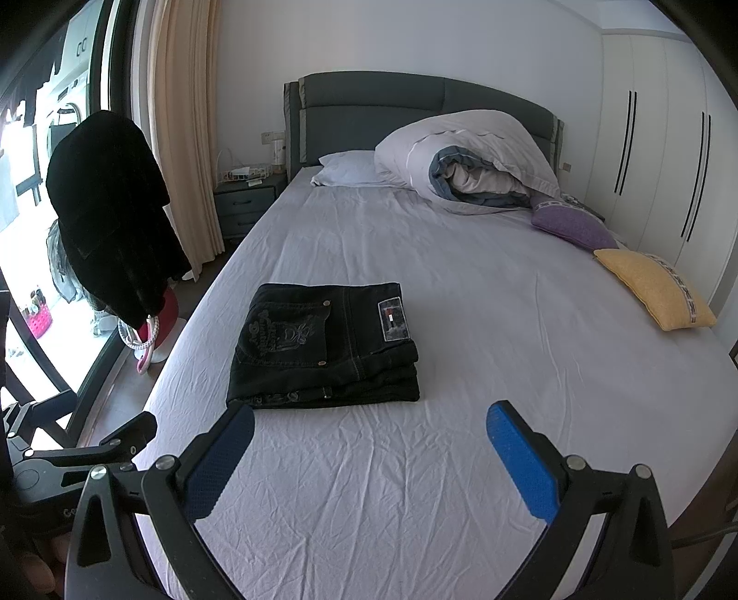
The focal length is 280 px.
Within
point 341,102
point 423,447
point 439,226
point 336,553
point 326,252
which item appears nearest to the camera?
point 336,553

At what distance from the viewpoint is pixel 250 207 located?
1639 mm

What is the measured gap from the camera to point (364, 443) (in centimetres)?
29.9

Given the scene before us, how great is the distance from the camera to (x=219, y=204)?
1595 mm

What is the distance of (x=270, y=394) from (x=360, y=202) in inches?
33.63

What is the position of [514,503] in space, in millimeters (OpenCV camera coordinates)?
(159, 207, 230)

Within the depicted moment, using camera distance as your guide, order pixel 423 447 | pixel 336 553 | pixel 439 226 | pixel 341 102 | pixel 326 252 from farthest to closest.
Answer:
pixel 341 102 → pixel 439 226 → pixel 326 252 → pixel 423 447 → pixel 336 553

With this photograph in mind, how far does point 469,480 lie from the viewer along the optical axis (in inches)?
10.20

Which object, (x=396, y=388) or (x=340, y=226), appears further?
(x=340, y=226)

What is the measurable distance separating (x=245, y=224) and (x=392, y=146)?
3.855ft

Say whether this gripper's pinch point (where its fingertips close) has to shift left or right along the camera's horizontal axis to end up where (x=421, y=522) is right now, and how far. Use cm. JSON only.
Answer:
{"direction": "right", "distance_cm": 5.1}

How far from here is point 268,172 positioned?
65.34 inches

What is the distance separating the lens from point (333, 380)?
34.9 cm

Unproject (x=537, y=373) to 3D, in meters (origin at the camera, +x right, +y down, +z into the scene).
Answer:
(0.261, 0.090, 0.379)

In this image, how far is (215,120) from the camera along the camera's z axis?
1436 millimetres

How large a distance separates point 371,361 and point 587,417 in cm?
33.7

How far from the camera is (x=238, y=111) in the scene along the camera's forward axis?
146.4 cm

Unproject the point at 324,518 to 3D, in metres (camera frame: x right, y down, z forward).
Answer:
(-0.044, 0.202, 0.227)

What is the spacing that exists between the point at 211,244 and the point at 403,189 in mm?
1357

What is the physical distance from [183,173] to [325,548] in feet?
6.051

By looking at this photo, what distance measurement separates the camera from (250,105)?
1454 mm

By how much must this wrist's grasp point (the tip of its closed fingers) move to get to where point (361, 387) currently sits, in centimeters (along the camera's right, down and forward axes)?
(-1.0, 5.3, 21.8)

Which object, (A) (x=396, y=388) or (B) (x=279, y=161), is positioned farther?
(B) (x=279, y=161)

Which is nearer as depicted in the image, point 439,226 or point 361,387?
point 361,387

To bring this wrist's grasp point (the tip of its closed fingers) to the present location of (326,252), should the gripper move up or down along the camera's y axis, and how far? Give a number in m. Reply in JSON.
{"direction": "up", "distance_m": 0.188}

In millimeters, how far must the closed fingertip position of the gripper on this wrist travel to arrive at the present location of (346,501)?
192

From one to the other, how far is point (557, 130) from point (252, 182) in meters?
2.315
